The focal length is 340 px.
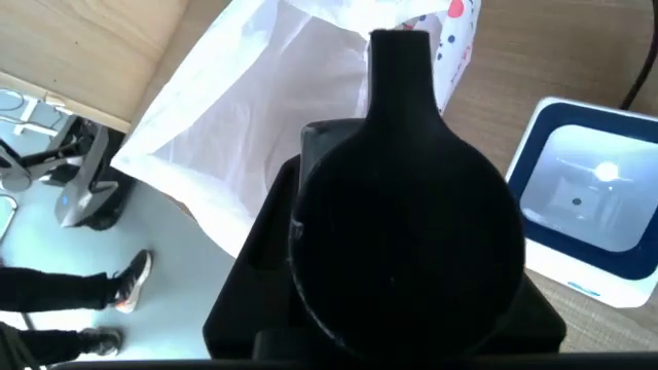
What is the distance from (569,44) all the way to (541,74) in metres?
0.033

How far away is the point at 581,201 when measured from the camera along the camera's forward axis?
20.2 cm

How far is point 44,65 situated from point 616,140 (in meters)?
0.663

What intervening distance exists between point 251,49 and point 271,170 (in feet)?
0.521

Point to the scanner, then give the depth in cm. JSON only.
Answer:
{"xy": [587, 215], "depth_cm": 20.0}

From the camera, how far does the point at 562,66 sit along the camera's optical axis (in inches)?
11.17

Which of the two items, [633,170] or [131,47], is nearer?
[633,170]

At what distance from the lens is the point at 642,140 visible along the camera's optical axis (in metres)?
0.191

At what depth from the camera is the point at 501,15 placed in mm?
321

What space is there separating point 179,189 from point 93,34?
14.85 inches

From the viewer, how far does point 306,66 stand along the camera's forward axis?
381 mm

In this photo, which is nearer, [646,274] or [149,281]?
[646,274]

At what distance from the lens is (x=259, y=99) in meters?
0.385

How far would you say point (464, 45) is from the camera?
233mm

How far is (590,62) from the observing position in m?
0.274

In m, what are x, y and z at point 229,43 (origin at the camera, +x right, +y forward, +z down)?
(-0.076, 0.256, -0.108)

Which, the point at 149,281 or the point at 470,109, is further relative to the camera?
the point at 149,281

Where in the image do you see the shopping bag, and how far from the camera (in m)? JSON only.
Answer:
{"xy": [256, 122], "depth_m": 0.394}

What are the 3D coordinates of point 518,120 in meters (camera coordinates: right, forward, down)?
(0.165, 0.288, -0.055)
